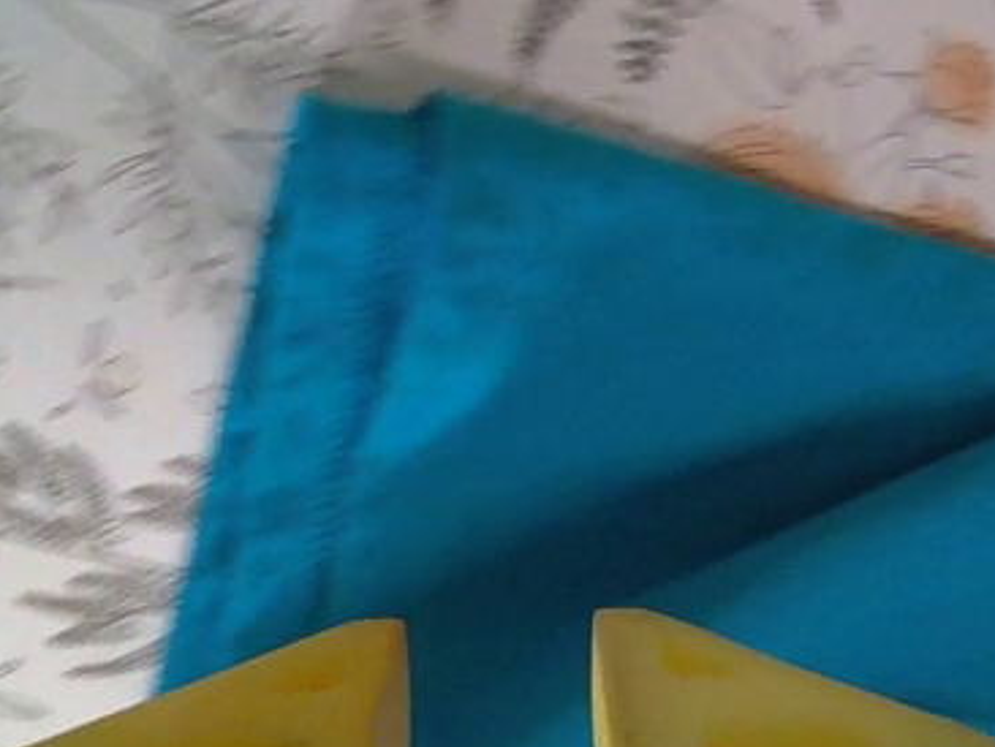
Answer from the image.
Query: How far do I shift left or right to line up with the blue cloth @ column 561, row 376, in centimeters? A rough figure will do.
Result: right by 1 centimeter
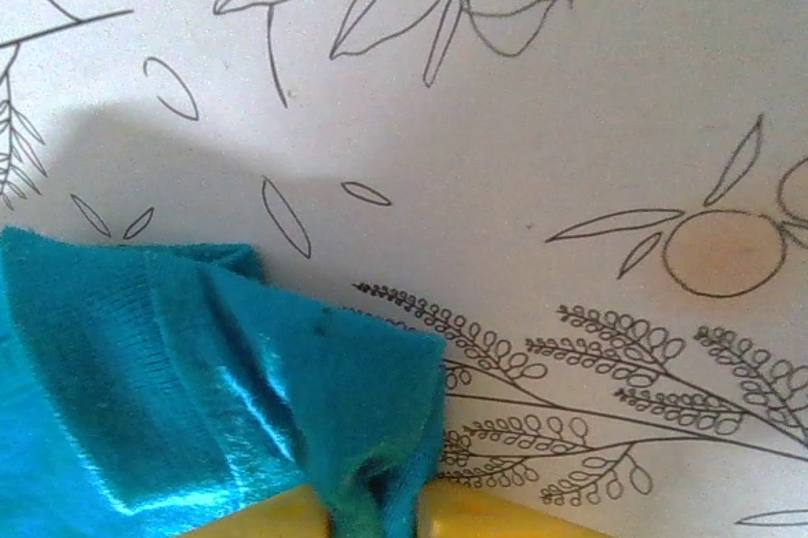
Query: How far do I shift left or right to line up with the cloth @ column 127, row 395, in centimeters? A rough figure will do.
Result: left by 4 centimeters
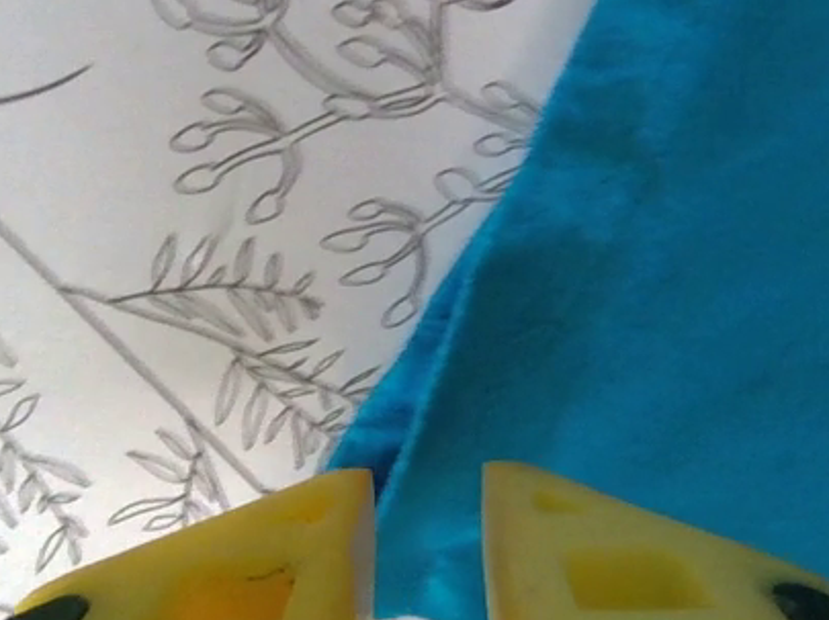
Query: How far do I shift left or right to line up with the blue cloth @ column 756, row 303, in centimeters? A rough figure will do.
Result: right by 5 centimeters
